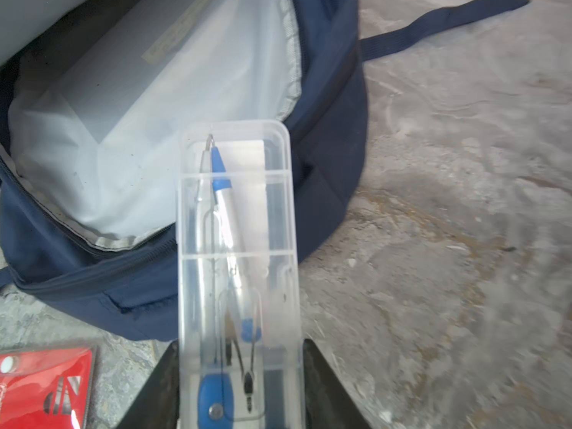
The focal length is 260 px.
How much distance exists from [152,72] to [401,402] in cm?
27.6

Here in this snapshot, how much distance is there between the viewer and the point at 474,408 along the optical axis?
0.554 feet

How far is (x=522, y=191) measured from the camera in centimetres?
20.5

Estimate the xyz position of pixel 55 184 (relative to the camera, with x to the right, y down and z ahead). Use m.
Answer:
(-0.188, -0.023, 0.179)

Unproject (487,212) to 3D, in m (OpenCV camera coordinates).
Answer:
(0.133, -0.002, 0.203)

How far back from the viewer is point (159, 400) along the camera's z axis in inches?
2.49

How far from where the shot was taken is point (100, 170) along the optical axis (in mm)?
181

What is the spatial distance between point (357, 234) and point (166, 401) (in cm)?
16.7

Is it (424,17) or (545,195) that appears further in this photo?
(424,17)

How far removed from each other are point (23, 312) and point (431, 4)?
49.0cm

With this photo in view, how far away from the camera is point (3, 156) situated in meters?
0.173

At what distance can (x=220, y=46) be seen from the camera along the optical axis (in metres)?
0.188

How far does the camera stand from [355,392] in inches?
6.88

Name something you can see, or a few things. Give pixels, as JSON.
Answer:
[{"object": "clear compass case", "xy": [235, 221]}]

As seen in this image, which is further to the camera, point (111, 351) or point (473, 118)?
point (473, 118)

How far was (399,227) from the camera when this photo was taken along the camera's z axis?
205 millimetres

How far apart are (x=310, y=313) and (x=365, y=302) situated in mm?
38

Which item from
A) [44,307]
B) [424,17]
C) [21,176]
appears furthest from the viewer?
[424,17]
